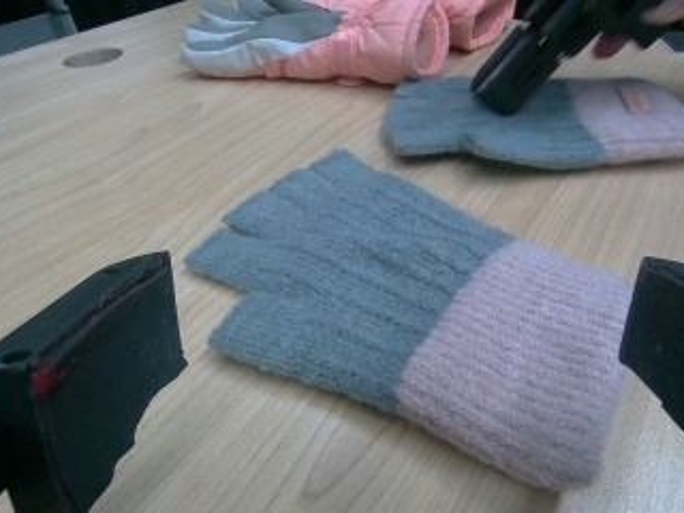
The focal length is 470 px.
the depth at point [477, 317]? Answer in cm. Tell me briefly. Close to 14.1 cm.
Compare the depth of point [63, 67] and point [368, 60]. Which is farther? Tell me briefly. Looks like point [63, 67].
what depth is point [227, 206] at
Answer in cm. Answer in a sentence. I'd estimate 22.4 cm.
closer to camera: point [144, 426] or point [509, 447]? Tell me briefly. Point [509, 447].
is point [424, 362] further away than 5 cm from cam
(yes/no) yes
How much distance lies between point [424, 362] and point [144, 426], point to point? Answer in cm. Answer in a sentence. They're about 8.5 cm apart.
Estimate the real-world distance between point [227, 206] and point [477, 317]. Answer in cm. Tell me briefly. Straight line: 13.4 cm.
